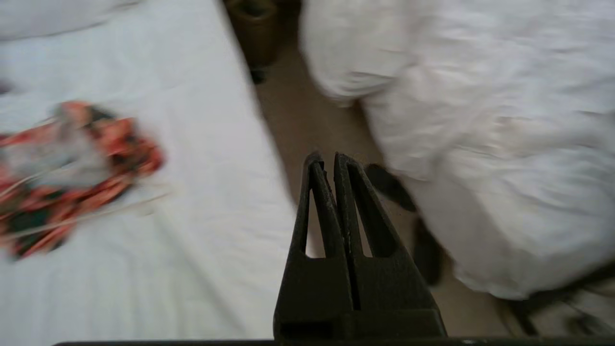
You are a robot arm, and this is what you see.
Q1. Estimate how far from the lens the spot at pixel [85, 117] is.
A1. 60.7 centimetres

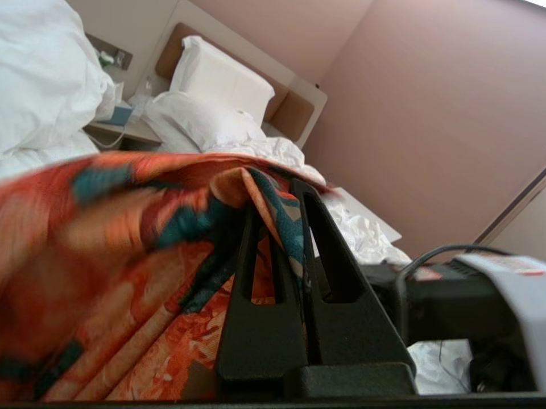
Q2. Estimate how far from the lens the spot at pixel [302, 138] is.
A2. 277.8 centimetres

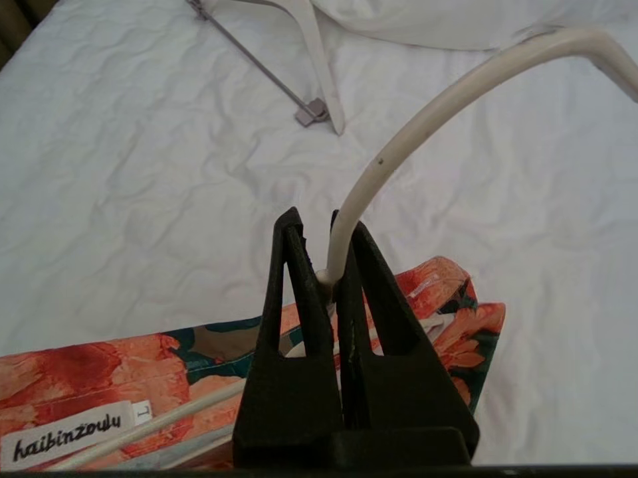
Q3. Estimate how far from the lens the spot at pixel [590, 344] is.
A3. 51.9 centimetres

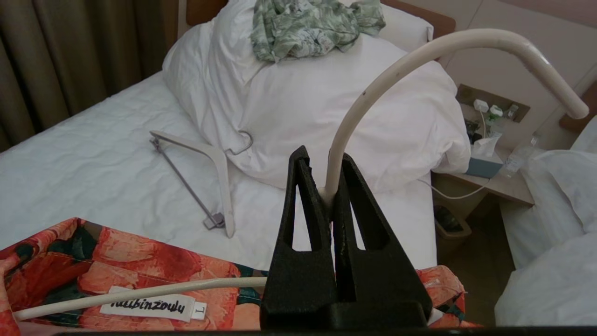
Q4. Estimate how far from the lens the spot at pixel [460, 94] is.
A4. 151.6 centimetres

